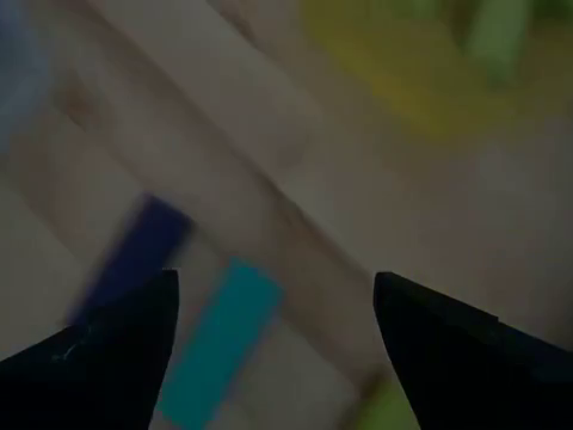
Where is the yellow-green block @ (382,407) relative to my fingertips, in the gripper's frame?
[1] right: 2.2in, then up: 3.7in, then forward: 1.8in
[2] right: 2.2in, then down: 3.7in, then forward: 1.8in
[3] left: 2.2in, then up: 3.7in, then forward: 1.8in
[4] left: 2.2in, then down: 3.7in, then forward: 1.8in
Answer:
2
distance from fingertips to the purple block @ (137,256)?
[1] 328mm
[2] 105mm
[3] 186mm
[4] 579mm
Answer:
2
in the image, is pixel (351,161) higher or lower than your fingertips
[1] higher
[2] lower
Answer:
1
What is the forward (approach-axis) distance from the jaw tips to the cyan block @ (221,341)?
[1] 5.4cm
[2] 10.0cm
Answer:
1
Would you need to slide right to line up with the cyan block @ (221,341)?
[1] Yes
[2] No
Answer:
2
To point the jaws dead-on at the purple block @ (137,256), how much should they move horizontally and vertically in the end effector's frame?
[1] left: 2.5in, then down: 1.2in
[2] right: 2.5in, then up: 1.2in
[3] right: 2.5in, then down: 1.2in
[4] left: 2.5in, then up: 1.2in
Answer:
1
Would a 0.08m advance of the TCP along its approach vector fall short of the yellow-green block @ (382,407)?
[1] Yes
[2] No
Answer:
2
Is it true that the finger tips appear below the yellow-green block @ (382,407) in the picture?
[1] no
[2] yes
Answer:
1
